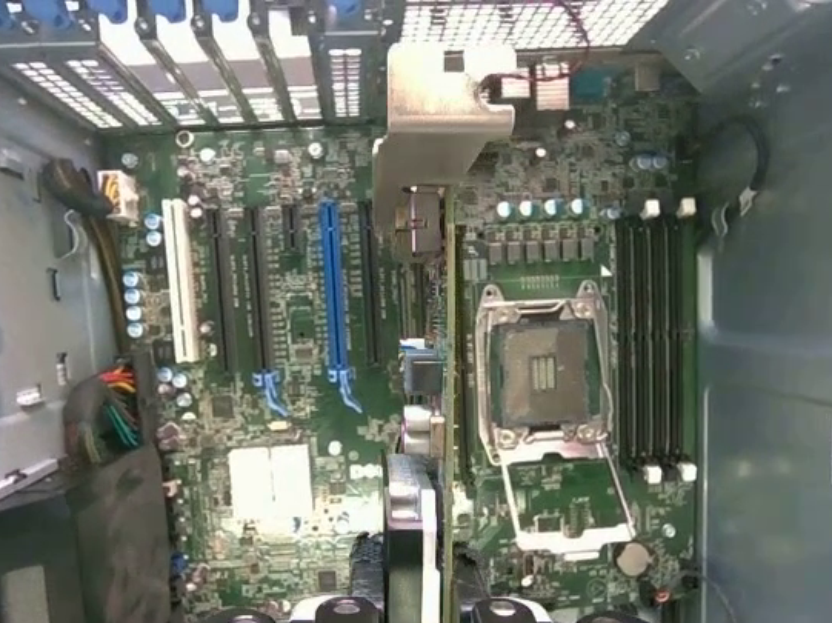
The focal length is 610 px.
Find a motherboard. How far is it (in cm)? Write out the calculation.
Location: (279, 462)
Endpoints: (158, 382), (693, 328)
Size in pixels = sqrt((693 - 158)^2 + (382 - 328)^2) = 538 px
True size: about 30.4 cm
Distance = focal length * true size / size in pixels = 610 * 30.4 / 538 = 34.5 cm
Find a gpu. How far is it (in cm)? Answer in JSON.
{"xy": [412, 523], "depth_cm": 13.1}
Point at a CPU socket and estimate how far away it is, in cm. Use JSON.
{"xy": [548, 369], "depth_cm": 34.5}
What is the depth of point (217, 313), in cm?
33.2
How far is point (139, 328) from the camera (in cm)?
32.7
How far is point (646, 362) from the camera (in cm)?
34.7
